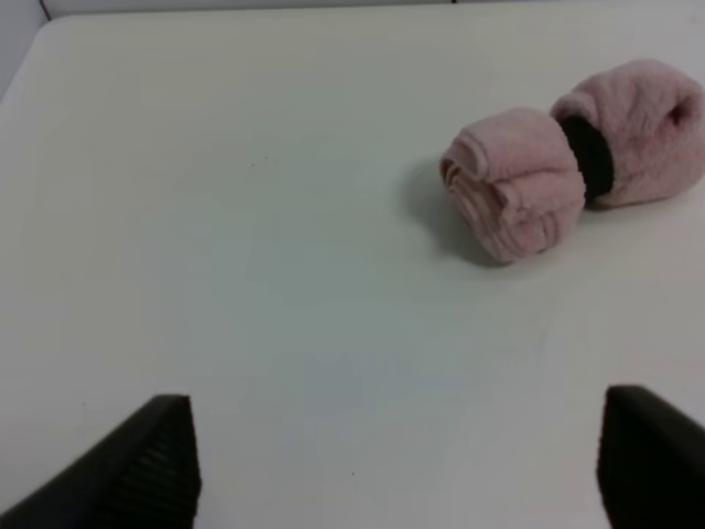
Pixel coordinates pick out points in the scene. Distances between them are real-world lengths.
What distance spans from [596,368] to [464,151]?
0.150m

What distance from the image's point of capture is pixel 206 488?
1.151ft

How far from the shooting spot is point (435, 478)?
1.156 ft

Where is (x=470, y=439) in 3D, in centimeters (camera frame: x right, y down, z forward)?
(6.1, 9.3, 36.6)

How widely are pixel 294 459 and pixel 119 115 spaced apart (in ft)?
1.114

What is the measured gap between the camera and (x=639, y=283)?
0.432 metres

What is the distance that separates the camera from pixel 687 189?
45.8cm

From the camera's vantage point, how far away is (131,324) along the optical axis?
419mm

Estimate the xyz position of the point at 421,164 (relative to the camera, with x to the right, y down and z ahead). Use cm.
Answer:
(4.8, -7.9, 50.8)

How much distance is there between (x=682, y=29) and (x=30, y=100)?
22.75 inches

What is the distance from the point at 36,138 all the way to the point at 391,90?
11.38 inches

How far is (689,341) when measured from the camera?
403 millimetres

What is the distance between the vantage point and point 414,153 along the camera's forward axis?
1.692 feet

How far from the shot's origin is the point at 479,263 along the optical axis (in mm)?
444

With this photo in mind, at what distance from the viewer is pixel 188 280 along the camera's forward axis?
0.440 metres

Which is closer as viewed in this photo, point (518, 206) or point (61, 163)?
point (518, 206)

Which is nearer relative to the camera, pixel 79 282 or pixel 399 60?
pixel 79 282

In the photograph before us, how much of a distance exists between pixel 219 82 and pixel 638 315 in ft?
1.264

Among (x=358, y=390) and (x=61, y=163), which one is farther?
(x=61, y=163)

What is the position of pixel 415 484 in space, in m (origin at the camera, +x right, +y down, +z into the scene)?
(0.030, 0.113, 0.351)

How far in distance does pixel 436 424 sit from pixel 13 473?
0.229m
